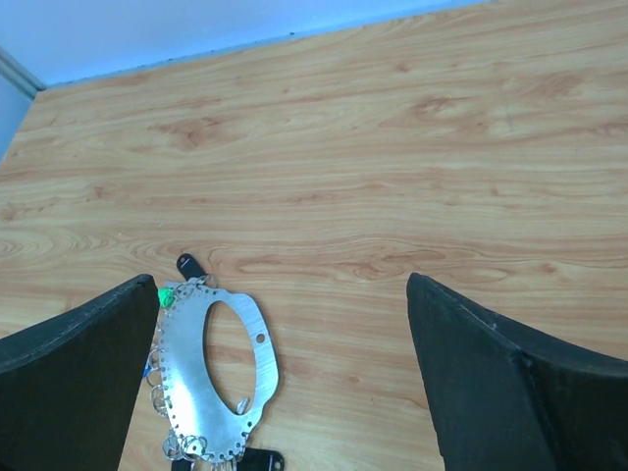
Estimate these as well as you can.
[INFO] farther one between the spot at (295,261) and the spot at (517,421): The spot at (295,261)
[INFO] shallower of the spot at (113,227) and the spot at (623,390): The spot at (623,390)
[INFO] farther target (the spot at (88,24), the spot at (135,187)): The spot at (88,24)
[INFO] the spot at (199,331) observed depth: 41.7 cm
